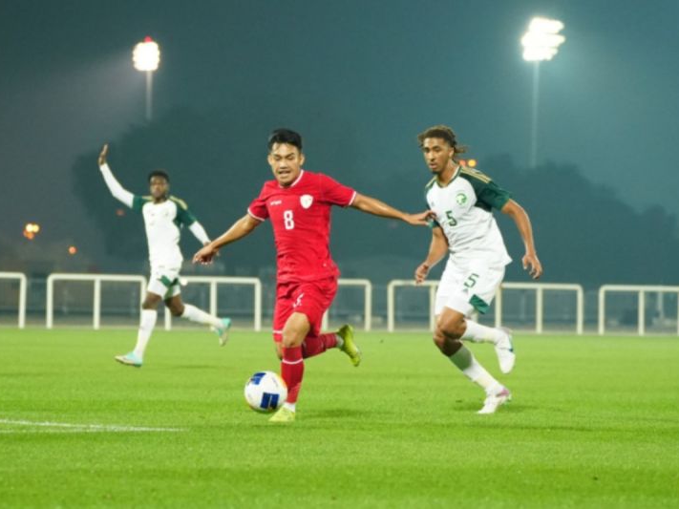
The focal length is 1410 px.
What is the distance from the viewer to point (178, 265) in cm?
2010

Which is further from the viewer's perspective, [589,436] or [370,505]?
[589,436]

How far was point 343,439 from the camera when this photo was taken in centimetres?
929

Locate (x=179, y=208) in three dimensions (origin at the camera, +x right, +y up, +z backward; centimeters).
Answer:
(-229, 66, -2009)

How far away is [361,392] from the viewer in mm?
14269

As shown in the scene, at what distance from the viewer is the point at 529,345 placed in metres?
31.3

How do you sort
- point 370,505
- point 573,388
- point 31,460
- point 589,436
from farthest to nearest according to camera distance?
1. point 573,388
2. point 589,436
3. point 31,460
4. point 370,505

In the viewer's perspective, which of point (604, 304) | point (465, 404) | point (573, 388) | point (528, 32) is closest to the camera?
point (465, 404)

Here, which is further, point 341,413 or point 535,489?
point 341,413

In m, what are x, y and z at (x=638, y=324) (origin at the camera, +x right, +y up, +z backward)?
(9.67, -2.26, -45.60)

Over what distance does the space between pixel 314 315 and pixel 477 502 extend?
15.2 ft

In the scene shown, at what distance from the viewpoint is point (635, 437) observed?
9.90 metres

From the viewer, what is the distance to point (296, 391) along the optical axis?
1097cm

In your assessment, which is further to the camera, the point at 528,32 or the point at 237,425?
the point at 528,32

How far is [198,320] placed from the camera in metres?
21.2

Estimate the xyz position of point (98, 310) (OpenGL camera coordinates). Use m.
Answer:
(-6.61, -1.55, -38.56)

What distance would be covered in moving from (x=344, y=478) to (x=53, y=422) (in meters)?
3.54

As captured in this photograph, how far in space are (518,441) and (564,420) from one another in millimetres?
1941

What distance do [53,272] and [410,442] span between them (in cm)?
6910

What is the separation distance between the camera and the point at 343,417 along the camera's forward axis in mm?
11095

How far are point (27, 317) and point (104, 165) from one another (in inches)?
895

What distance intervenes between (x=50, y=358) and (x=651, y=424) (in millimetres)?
11738

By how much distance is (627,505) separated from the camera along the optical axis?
6.67 meters
